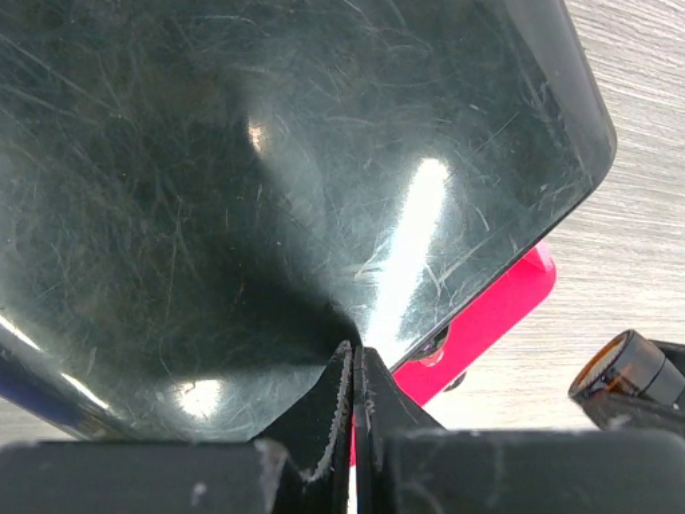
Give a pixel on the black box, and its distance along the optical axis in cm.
(234, 161), 11.2 centimeters
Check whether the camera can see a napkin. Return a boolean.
false
